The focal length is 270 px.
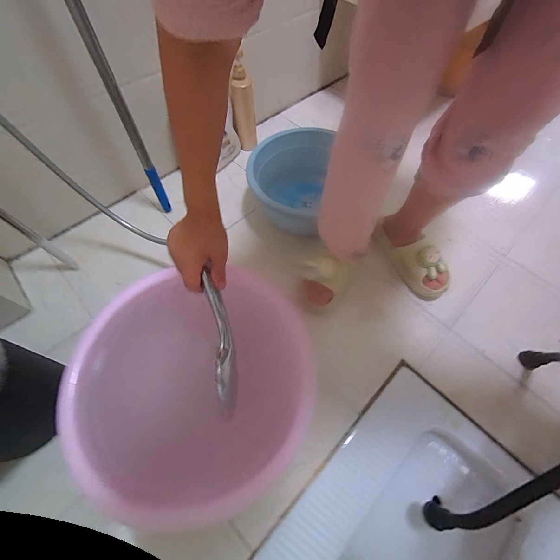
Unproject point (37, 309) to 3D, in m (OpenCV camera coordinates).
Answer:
(-0.583, 0.072, 0.648)

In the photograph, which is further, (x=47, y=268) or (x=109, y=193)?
(x=109, y=193)

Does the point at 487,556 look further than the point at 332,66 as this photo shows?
No

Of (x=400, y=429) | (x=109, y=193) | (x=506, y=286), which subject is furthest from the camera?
(x=109, y=193)

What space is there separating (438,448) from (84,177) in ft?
3.603

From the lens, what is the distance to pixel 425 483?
0.583m

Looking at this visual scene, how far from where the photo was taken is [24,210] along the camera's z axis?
2.199 feet

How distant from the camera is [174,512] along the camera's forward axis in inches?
14.29

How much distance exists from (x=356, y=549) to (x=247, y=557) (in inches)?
10.27

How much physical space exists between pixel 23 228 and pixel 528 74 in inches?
39.70

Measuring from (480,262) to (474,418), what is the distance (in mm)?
438

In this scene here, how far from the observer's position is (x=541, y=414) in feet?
1.796

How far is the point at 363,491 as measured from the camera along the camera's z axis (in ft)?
1.678

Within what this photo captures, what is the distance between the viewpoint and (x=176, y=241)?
0.374 metres

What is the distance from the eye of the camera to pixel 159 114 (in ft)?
2.541

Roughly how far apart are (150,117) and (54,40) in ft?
0.739

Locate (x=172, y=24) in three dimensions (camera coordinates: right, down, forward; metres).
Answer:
(-0.094, -0.222, 0.234)

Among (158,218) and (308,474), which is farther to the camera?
(158,218)

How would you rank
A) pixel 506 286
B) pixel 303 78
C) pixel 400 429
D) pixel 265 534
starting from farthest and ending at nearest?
1. pixel 303 78
2. pixel 506 286
3. pixel 400 429
4. pixel 265 534

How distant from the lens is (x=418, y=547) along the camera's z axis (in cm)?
56.0

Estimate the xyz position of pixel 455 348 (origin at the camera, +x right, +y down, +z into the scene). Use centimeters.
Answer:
(41.1, 16.2, 63.2)

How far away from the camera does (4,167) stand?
0.603 meters

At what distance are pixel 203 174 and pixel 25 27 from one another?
54.4 centimetres
